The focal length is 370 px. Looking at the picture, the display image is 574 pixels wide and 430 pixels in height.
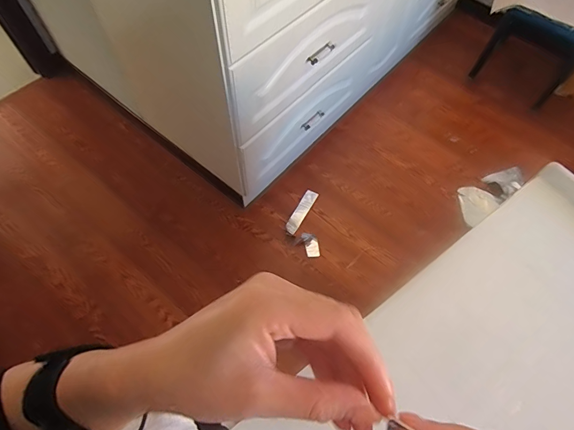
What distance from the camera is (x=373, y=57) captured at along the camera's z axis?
160.8cm

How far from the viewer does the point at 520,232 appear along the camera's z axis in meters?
0.69

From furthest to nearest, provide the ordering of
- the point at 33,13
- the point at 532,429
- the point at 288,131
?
the point at 33,13 → the point at 288,131 → the point at 532,429

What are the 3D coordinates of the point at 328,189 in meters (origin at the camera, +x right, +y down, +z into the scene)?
(0.186, -0.111, 1.587)

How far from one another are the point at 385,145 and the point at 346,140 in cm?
19.0

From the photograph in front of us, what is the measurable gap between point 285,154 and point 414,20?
3.142ft

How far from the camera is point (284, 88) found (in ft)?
3.87

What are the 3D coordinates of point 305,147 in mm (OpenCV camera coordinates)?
(87, -299, 1613)

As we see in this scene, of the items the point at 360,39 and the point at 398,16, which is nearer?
the point at 360,39

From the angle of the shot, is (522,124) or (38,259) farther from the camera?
(522,124)

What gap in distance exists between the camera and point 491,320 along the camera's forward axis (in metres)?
0.63

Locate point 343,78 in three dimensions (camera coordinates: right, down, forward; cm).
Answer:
(23.7, -56.5, 149.3)

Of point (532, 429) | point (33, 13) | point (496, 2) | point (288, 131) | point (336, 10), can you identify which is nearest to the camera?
point (532, 429)

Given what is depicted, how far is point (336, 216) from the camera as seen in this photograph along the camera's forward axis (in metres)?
1.53

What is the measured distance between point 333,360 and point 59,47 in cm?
229.8

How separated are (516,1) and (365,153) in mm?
872

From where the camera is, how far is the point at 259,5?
0.87 meters

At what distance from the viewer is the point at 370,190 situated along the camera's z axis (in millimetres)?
1593

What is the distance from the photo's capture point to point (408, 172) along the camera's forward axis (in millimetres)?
1638

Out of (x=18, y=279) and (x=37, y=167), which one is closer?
(x=18, y=279)

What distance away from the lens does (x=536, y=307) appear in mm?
634

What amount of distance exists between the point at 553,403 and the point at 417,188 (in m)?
1.13

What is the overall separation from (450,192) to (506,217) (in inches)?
36.47
